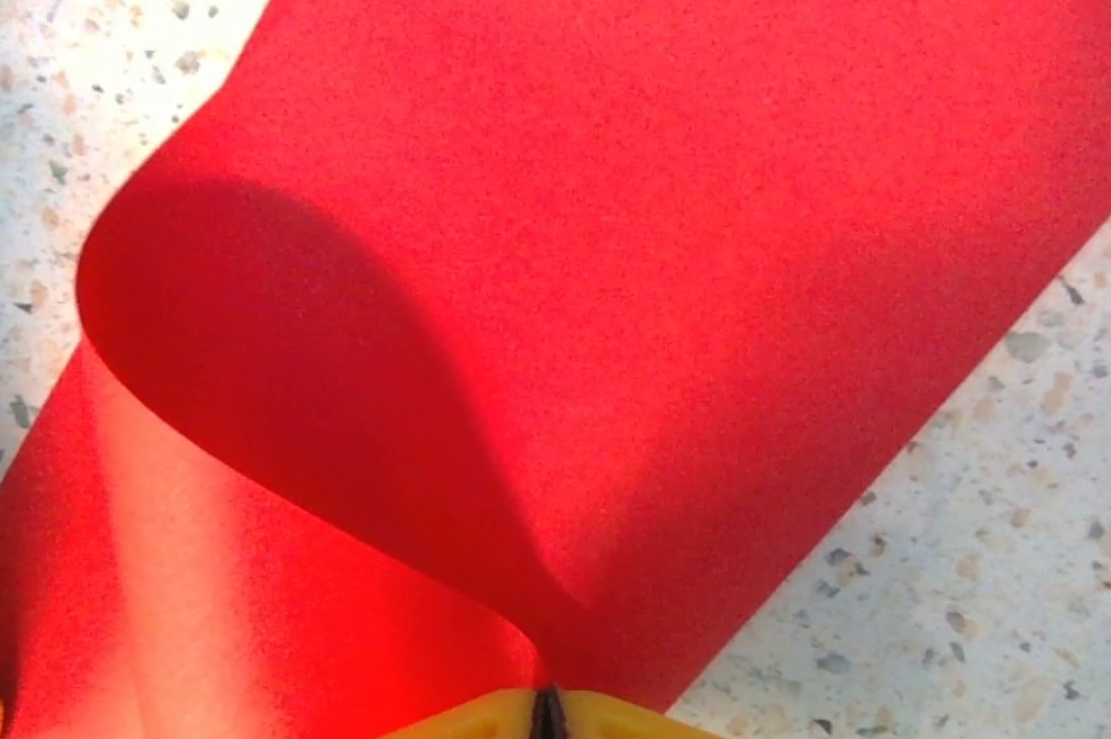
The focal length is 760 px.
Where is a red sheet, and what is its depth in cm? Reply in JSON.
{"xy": [536, 294], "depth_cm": 9.6}
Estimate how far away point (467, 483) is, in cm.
10.0
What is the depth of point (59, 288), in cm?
11.2
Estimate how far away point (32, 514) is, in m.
0.117
